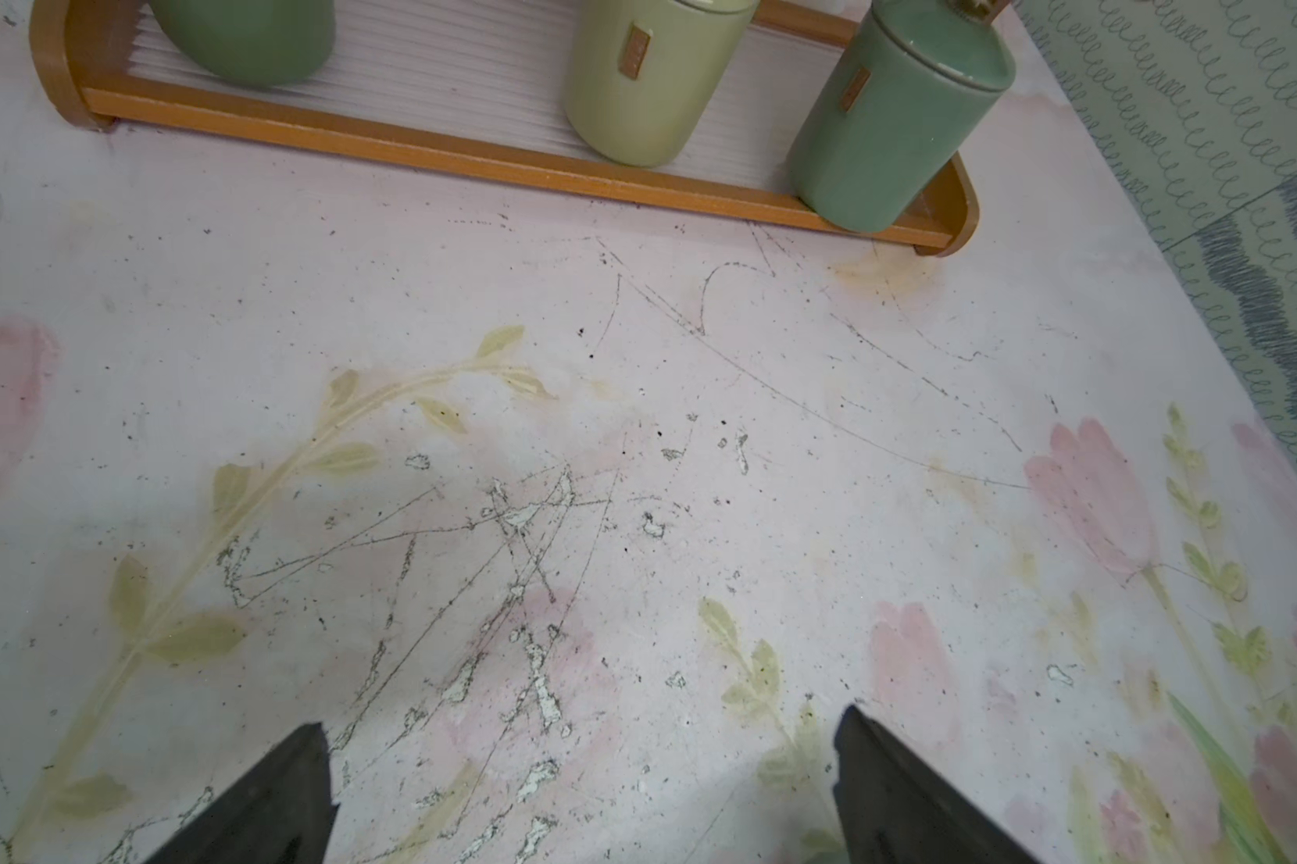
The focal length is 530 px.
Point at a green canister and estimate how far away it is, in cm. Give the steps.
Position in the image: (923, 73)
Endpoints: (837, 64), (965, 137)
Apparent span = sqrt((965 - 837)**2 + (137 - 64)**2) = 147 px
Actual span ~ 7.4 cm
Depth = focal length * actual span / apparent span = 530 * 7.4 / 147 = 26.7 cm
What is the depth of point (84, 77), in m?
0.211
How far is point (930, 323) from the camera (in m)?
0.356
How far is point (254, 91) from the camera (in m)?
0.251
